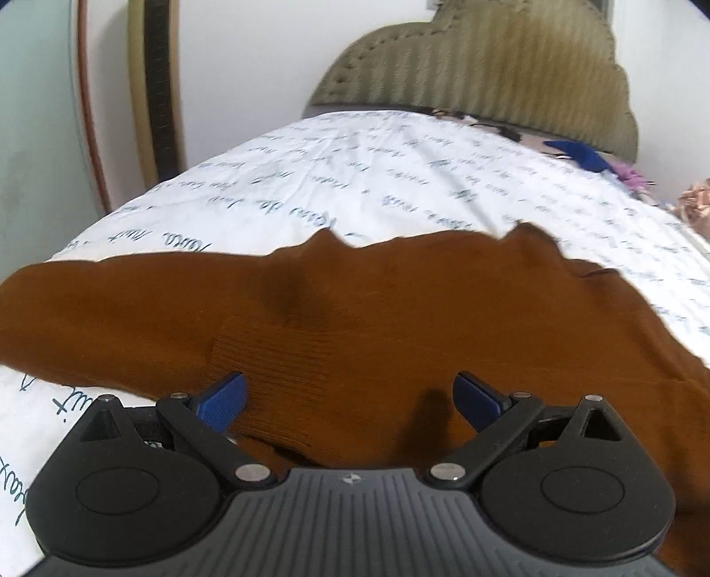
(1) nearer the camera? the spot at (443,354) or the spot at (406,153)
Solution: The spot at (443,354).
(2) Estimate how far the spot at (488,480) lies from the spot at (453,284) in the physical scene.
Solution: 17.8cm.
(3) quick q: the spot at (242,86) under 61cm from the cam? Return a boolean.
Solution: False
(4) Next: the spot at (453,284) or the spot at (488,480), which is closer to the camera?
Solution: The spot at (488,480).
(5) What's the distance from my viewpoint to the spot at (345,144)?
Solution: 41.7cm.
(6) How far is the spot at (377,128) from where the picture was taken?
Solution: 47.9cm.
